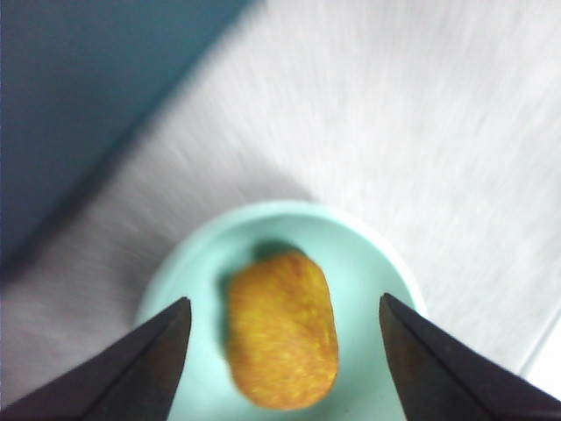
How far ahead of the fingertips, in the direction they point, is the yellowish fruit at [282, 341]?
Roughly 3.5 cm
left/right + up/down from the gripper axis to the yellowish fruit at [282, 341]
0.3 cm left; 4.1 cm down
